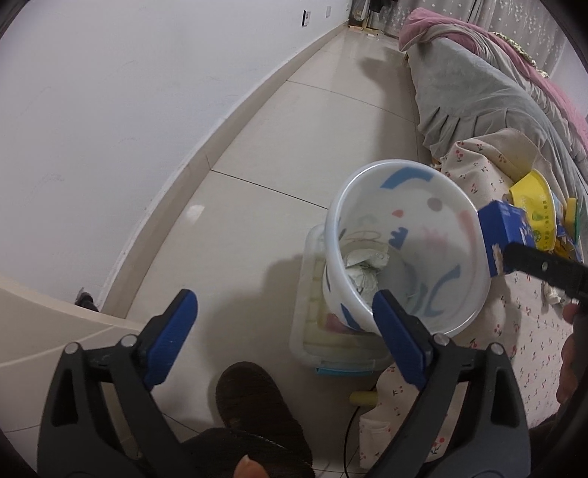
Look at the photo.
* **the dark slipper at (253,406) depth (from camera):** 28.4 centimeters
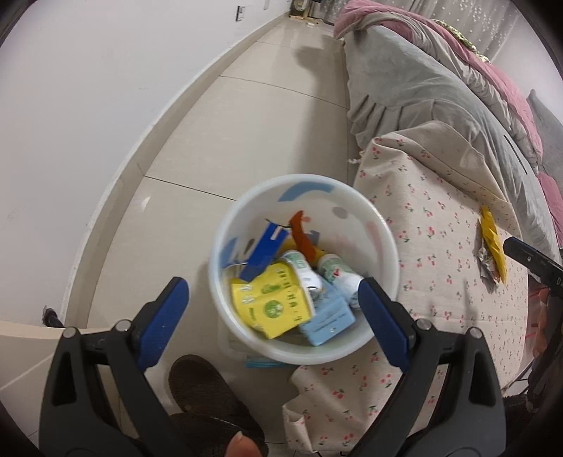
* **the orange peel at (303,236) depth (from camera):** 29.1 centimeters
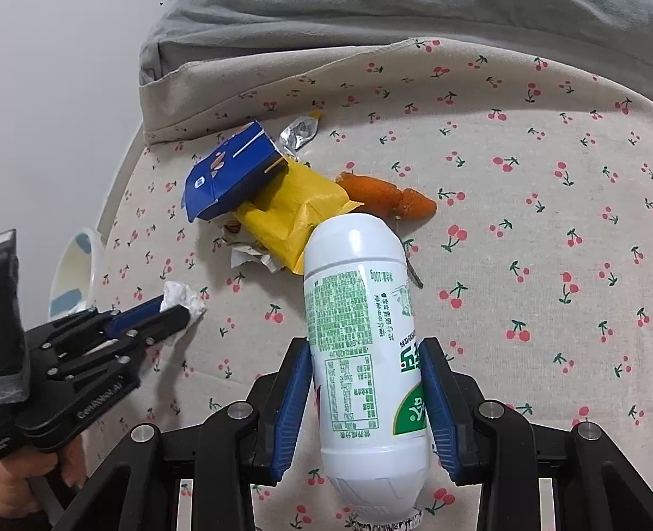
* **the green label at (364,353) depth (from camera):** 9.5 centimeters
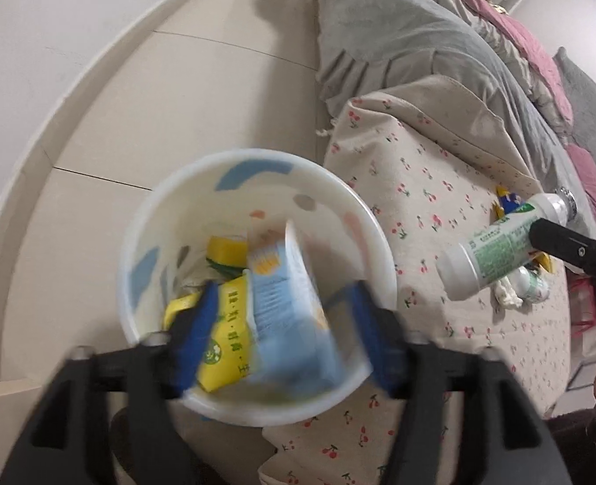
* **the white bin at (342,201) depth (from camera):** 20.2 centimeters
